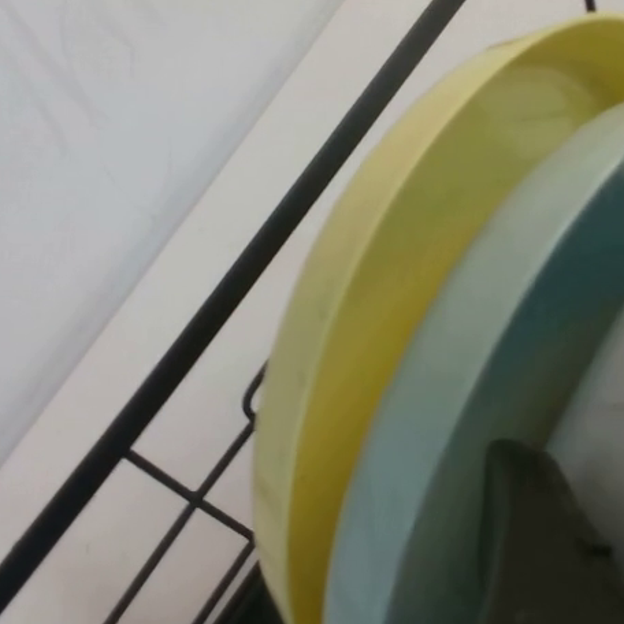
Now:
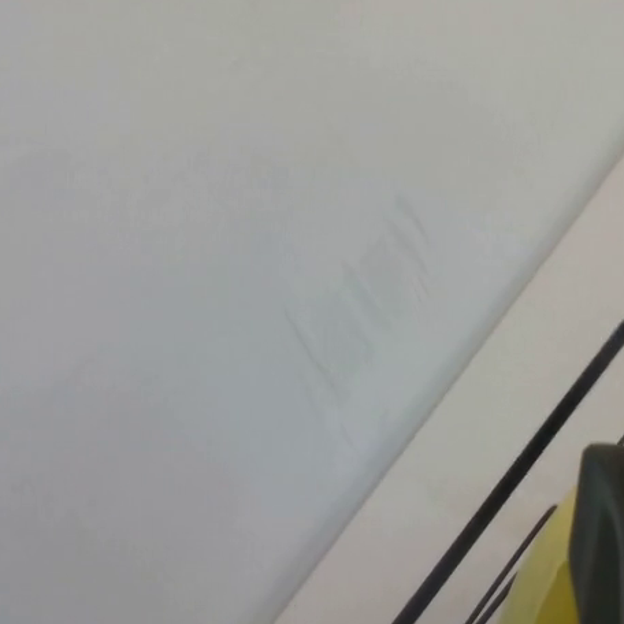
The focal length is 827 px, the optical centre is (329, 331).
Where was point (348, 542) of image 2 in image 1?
[122, 327]
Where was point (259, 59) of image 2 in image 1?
out of view
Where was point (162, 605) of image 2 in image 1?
out of view
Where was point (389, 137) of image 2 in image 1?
out of view
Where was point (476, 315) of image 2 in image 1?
[276, 25]
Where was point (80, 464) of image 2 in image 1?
out of view
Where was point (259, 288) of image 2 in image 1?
out of view
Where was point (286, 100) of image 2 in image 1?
out of view
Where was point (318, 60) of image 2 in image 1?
out of view
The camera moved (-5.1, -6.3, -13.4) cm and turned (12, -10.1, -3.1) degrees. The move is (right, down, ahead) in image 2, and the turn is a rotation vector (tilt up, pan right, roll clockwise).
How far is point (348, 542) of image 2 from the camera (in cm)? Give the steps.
Same point in image 1: (122, 327)
Lens distortion: small
Without the rotation = (122, 327) rotated by (-12, 10.1, 3.1) degrees = (266, 493)
Shift in x = 266 - 348 = -82 px
Pixels from centre = 266 - 329 = -63 px
Depth = (focal length × move right - pixels from centre × move ahead) / shift = (827 × (-5.1) - (-63) × (-13.4)) / (-82) = (-4217.7 - 844.2) / (-82) = -5061.9 / (-82) = 61.7 cm
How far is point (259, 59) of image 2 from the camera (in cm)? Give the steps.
Same point in image 1: out of view, so can't triangulate
Depth by eye ≈ 50.3 cm
